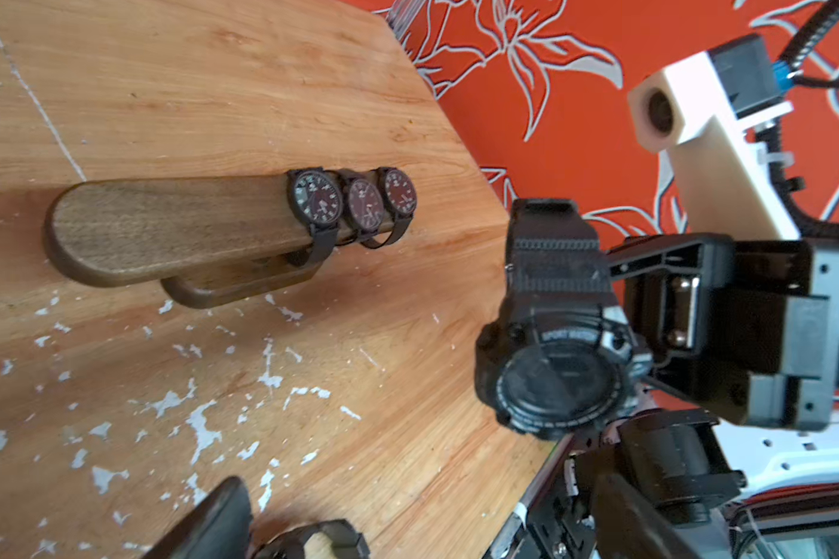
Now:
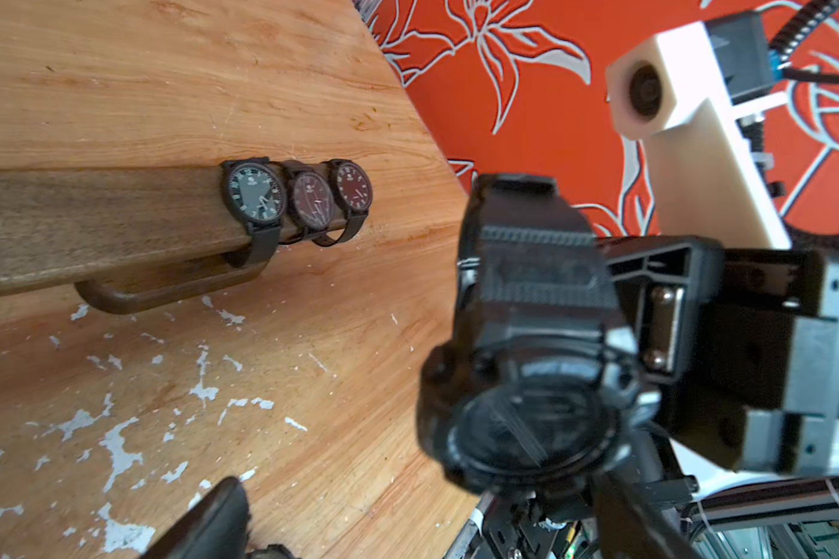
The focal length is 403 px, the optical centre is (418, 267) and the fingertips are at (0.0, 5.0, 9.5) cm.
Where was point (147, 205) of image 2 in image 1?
[228, 209]
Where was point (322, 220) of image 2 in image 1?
[373, 223]
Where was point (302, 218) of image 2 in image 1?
[355, 220]
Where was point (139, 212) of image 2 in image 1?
[222, 215]
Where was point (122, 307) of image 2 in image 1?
[202, 302]
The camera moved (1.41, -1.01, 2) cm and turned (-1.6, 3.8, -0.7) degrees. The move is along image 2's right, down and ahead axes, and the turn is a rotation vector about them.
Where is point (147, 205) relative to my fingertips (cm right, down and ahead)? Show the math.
Match in image 1: (228, 209)
Lens distortion: small
Corrected for the turn = (228, 209) rotated by (1.6, -3.8, 0.7) degrees = (194, 193)
Parallax in x = 194 - 147 = 47 px
Pixels from centre = 194 - 418 = -224 px
Depth = (focal length * move right - pixels from centre * move ahead) / parallax = (403 * 1.41 - (-224) * 2) / 47 = (568.23 - (-448)) / 47 = 1016.23 / 47 = 21.6 cm
Right of the camera: about -14.6 cm
Down from the camera: about -3.2 cm
From the fingertips = (right, down, depth) - fingertips = (-14.6, -3.2, 21.6) - (0.0, 5.0, 9.5) = (-14.6, -8.2, 12.1) cm
If I closed now, would that point be between the fingertips? no
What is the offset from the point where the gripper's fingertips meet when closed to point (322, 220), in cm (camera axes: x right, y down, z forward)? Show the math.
Match in image 1: (373, 223)
Lens distortion: small
Corrected for the turn = (373, 223) rotated by (1.6, -3.8, 0.7) degrees = (346, 210)
Parallax in x = 346 - 322 = 24 px
Pixels from centre = 346 - 418 = -72 px
Depth = (focal length * move right - pixels from centre * move ahead) / parallax = (403 * 1.41 - (-72) * 2) / 24 = (568.23 - (-144)) / 24 = 712.23 / 24 = 29.7 cm
Right of the camera: about -7.1 cm
Down from the camera: about -3.2 cm
From the fingertips = (right, down, depth) - fingertips = (-7.1, -3.2, 29.7) - (0.0, 5.0, 9.5) = (-7.1, -8.2, 20.2) cm
If I closed now, would that point be between the fingertips? no
